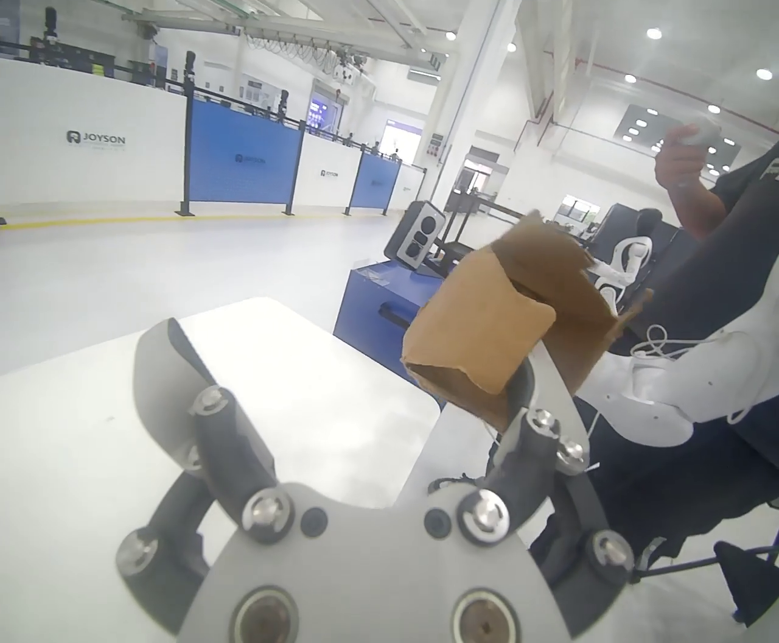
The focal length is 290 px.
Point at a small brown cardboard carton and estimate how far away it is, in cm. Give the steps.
Position in the image: (490, 298)
Edges: (454, 403), (581, 248)
Size in pixels = √((581 - 454)² + (403 - 248)²) = 200 px
Physical size ≈ 8.8 cm
Depth = focal length · physical size / size in pixels = 290 · 8.8 / 200 = 12.8 cm
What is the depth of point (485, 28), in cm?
465.0
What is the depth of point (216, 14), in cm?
456.5
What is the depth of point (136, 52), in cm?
419.5
